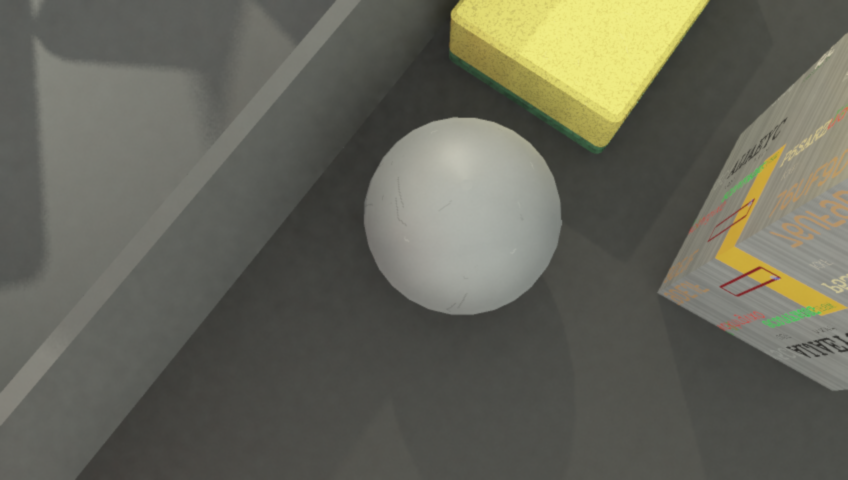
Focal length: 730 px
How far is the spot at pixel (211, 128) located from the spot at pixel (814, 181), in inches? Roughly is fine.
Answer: Around 9 inches.
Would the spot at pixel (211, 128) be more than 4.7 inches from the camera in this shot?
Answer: yes
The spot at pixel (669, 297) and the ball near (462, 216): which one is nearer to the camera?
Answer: That's the ball near (462, 216).
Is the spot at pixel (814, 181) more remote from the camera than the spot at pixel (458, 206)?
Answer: no
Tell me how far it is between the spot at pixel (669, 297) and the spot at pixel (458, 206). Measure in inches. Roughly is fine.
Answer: Roughly 4 inches.
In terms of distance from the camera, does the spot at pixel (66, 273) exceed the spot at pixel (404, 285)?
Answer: yes
